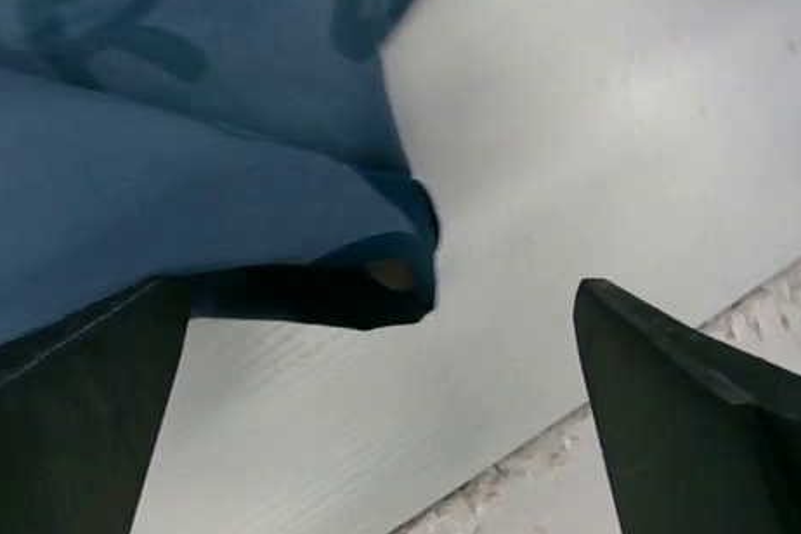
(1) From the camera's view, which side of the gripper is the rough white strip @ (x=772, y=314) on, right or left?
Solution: right
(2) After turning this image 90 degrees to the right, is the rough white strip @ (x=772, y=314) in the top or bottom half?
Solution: bottom
